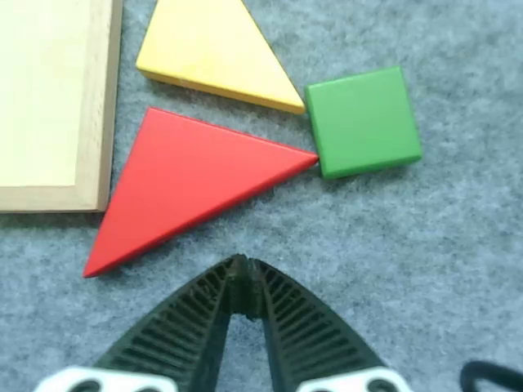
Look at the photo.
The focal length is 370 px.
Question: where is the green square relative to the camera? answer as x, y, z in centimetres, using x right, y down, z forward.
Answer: (3.2, -2.4, 12.8)

